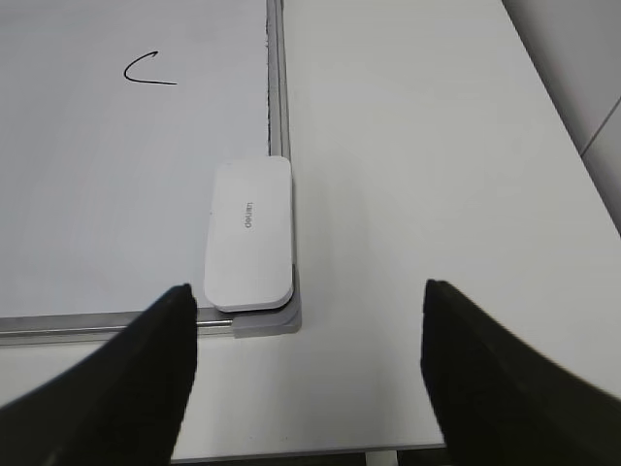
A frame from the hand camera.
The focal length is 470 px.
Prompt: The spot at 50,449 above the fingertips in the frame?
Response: no

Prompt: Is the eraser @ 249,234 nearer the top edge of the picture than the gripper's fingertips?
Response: yes

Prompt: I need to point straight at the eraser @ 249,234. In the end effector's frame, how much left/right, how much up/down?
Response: left: 3.7 centimetres / down: 7.5 centimetres

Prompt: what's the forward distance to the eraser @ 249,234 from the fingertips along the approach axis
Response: around 19.6 centimetres

